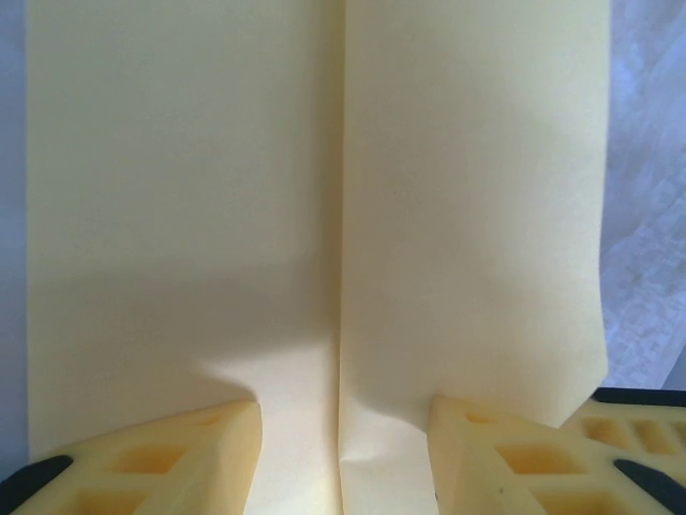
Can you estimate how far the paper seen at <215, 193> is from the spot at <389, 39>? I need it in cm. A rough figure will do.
Roughly 4 cm.
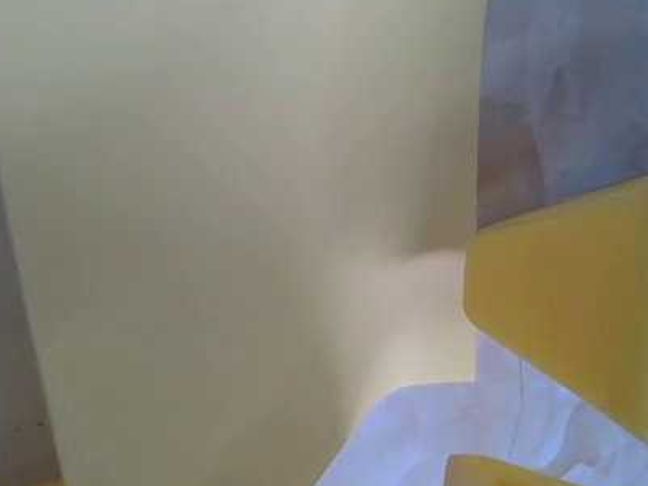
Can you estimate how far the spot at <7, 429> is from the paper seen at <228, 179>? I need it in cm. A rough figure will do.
Roughly 4 cm.
